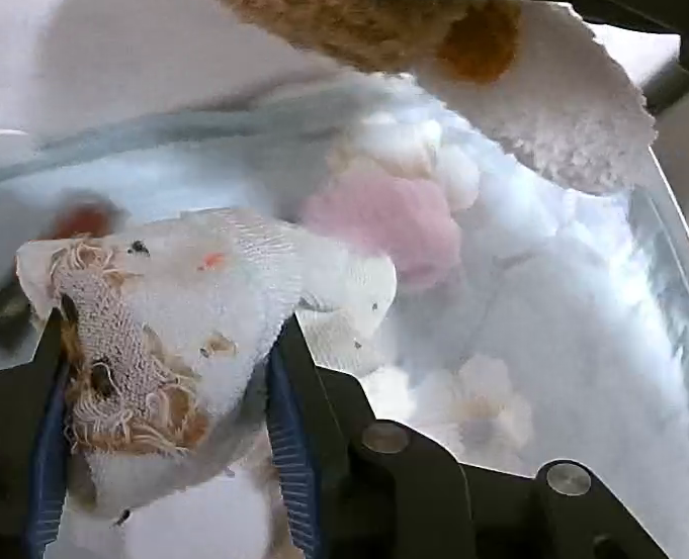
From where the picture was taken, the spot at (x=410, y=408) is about 12.4 inches away.
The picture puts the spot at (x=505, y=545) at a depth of 3.0 inches.
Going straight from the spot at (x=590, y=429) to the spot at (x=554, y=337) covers 2.5 inches.
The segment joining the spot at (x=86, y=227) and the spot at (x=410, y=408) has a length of 7.2 inches.
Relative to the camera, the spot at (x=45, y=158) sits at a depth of 10.7 inches.
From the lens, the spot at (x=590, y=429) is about 14.4 inches away.
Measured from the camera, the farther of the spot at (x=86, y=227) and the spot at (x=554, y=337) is the spot at (x=554, y=337).
